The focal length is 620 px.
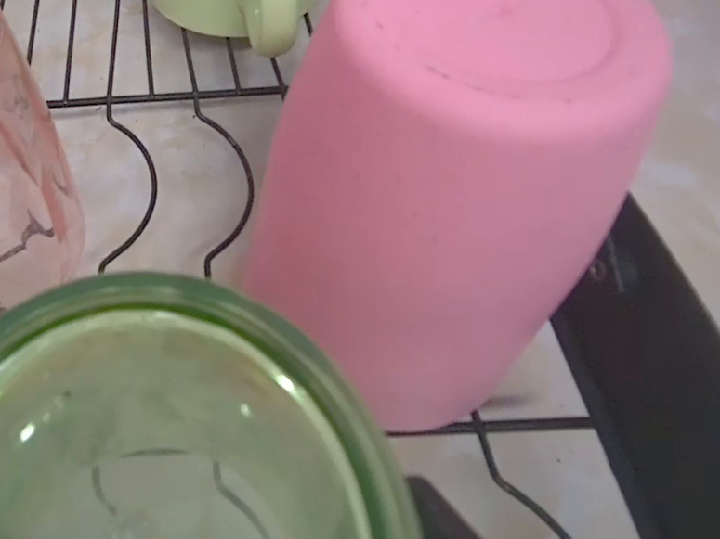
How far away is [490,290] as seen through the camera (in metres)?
0.140

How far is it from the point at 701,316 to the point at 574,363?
46mm

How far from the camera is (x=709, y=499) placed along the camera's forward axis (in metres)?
0.179

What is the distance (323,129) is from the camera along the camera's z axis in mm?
129

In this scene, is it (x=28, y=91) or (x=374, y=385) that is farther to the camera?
(x=374, y=385)

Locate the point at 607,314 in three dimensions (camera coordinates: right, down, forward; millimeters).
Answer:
(62, 9, 205)

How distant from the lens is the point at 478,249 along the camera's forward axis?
0.129 m

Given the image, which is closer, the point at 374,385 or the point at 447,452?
the point at 374,385

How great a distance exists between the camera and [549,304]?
6.16 inches

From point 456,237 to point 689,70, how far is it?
257 millimetres

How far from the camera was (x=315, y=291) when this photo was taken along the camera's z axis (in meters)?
0.157

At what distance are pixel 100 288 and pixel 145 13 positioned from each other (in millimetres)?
232

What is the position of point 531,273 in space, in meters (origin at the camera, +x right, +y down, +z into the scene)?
(0.030, -0.001, 0.139)

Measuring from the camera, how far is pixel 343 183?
13.2cm

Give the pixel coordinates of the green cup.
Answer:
[147, 422]

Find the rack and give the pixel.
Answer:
[706, 374]

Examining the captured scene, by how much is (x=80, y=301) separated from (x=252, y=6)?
0.190 meters

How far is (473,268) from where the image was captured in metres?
0.134
